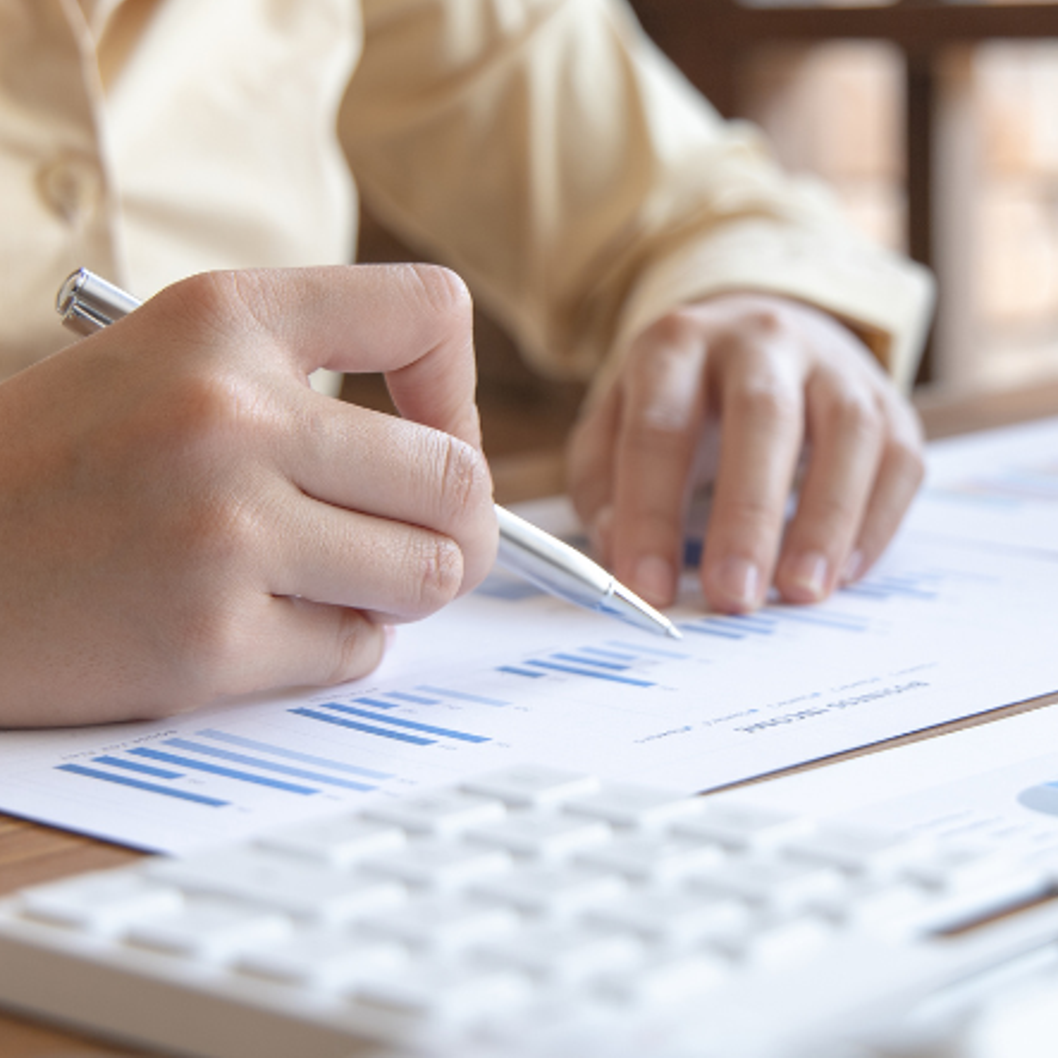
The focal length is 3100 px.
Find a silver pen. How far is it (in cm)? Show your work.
Pixel: (514, 533)
Edge pixels: (65, 285), (681, 634)
Size in pixels = sqrt((681 - 65)**2 + (634 - 285)**2) = 708 px
Physical size ~ 12.6 cm
Distance from the camera = focal length * physical size / size in pixels = 3100 * 12.6 / 708 = 55.2 cm
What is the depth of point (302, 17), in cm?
76.8
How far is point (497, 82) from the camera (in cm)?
87.7
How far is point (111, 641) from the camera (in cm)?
50.0
